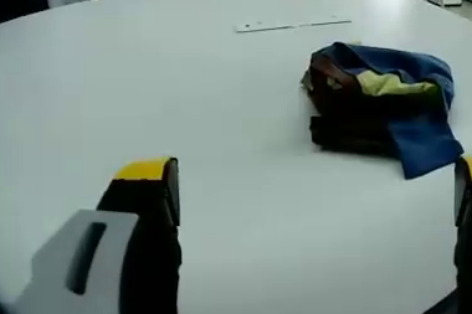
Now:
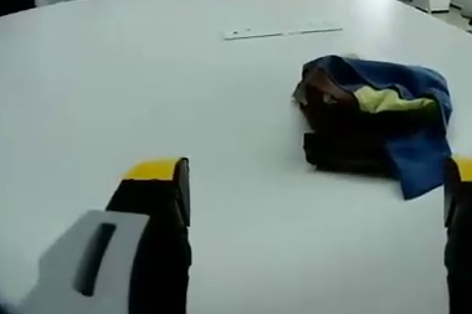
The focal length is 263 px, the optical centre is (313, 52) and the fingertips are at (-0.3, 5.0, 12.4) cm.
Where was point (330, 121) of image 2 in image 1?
[335, 104]
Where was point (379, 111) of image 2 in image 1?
[381, 94]
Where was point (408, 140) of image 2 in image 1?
[410, 123]
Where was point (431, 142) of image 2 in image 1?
[434, 126]
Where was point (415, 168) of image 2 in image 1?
[417, 149]
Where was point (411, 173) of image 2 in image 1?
[413, 154]
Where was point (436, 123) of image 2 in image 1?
[438, 107]
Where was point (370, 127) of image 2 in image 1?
[374, 110]
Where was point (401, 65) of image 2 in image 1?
[405, 52]
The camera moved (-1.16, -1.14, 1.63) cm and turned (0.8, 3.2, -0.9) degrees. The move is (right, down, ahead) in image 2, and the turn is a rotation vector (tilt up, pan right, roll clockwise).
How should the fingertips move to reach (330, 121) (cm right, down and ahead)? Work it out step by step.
Match in image 1: (335, 104)
Lens distortion: too large to triangulate
Estimated depth ≈ 27.6 cm
Right of the camera ≈ 1.8 cm
Down from the camera ≈ 7.4 cm
From the fingertips = (right, down, depth) - fingertips = (1.8, 7.4, 27.6) - (-0.3, 5.0, 12.4) = (2.1, 2.4, 15.2) cm
Would closing now pinch that exact spot? no
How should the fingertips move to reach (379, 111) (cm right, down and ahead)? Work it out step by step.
Match in image 1: (381, 94)
Lens distortion: small
Without the rotation = (381, 94) rotated by (-0.8, -3.2, 0.9) degrees = (365, 98)
Disparity in x = 365 - 379 = -14 px
Pixels from centre = 365 - 313 = 52 px
Depth = (focal length * move right - pixels from centre * move ahead) / disparity = (263 * (-1.16) - 52 * 1.63) / (-14) = (-305.08 - 84.76) / (-14) = -389.84 / (-14) = 27.8 cm
Right of the camera ≈ 7.3 cm
Down from the camera ≈ 6.5 cm
From the fingertips = (right, down, depth) - fingertips = (7.3, 6.5, 27.8) - (-0.3, 5.0, 12.4) = (7.6, 1.5, 15.4) cm
Would closing now pinch that exact spot? no
